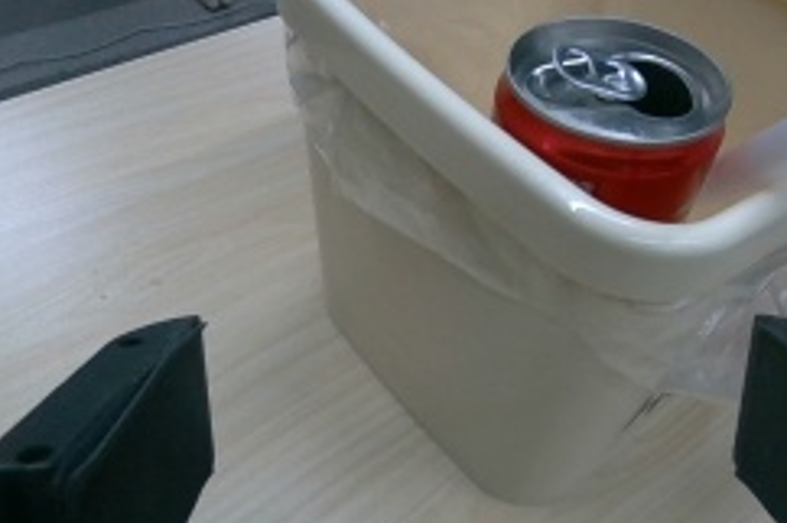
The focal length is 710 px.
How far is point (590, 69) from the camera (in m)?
0.17
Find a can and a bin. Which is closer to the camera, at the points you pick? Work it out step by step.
Can: pixel (613, 115), depth ≈ 16.0 cm
Bin: pixel (515, 342), depth ≈ 19.4 cm
Compare the depths: 16.0 < 19.4
Answer: can
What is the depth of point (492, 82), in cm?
29.9
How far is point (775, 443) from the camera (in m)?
0.09
